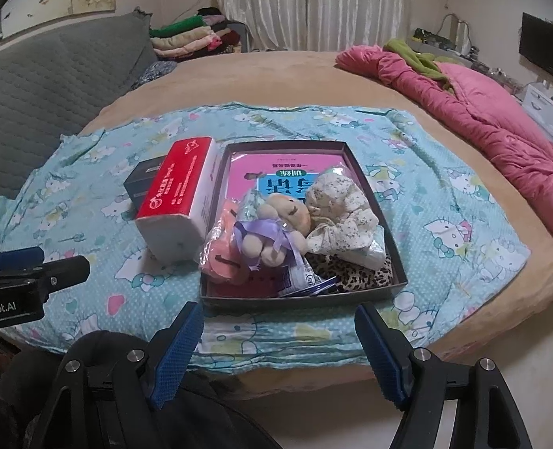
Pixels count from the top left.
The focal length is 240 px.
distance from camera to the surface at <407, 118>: 21.9 inches
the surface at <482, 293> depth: 9.6 inches
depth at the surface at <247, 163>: 16.9 inches
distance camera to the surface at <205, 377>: 9.8 inches
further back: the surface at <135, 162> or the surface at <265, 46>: the surface at <265, 46>
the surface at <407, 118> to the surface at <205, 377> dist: 28.6 inches
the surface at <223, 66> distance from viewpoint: 45.6 inches
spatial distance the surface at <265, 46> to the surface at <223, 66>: 62.6 inches
